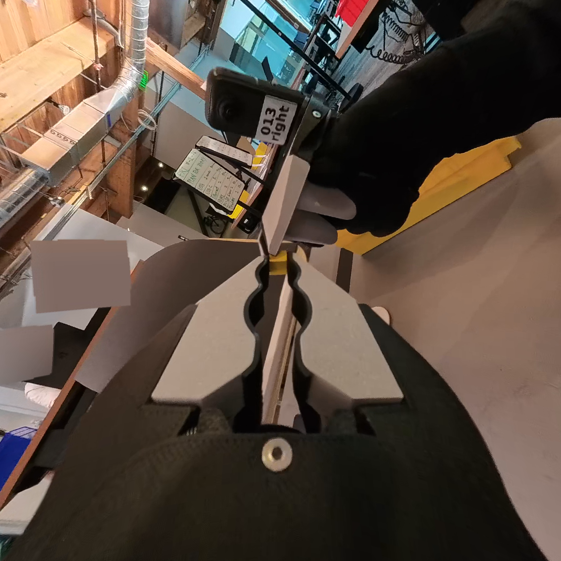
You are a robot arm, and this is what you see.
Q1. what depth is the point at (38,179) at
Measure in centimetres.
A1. 264.8 cm

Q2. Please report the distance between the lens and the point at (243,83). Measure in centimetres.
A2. 20.3 cm

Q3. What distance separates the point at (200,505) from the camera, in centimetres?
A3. 4.2 cm

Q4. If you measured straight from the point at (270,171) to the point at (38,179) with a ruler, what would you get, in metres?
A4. 2.486 m

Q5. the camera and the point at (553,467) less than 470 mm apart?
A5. Yes

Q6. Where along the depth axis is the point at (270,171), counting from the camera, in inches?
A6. 102.9 in

